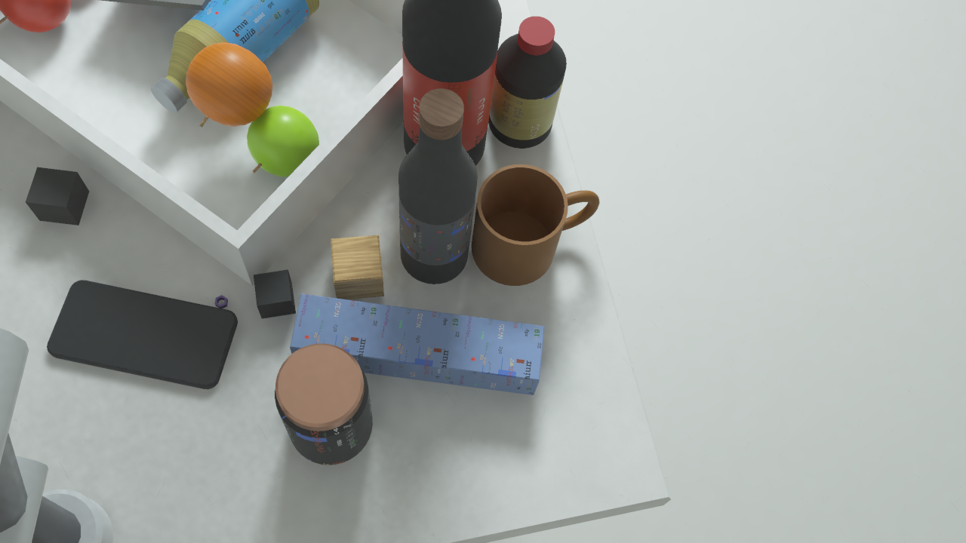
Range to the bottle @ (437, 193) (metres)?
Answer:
Measured from the camera, the bottle @ (437, 193) is 0.714 m away.
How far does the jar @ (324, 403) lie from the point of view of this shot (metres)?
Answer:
The jar @ (324, 403) lies at roughly 0.686 m from the camera.
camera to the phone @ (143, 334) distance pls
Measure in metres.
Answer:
The phone @ (143, 334) has a depth from the camera of 0.807 m.
